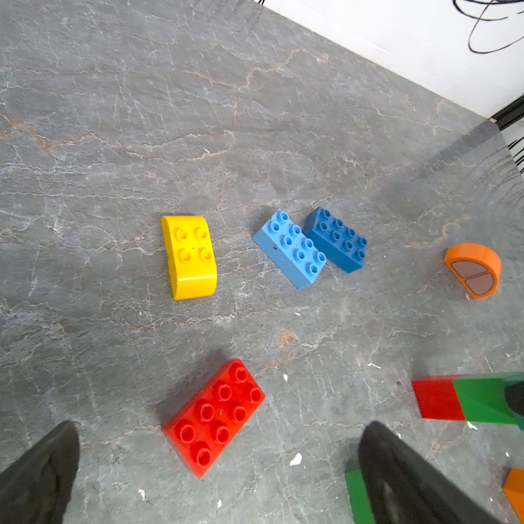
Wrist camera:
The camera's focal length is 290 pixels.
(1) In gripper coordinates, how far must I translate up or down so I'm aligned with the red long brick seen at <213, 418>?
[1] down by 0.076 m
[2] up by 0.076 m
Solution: [1] down by 0.076 m
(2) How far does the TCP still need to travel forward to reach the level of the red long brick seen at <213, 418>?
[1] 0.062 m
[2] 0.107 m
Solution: [1] 0.062 m
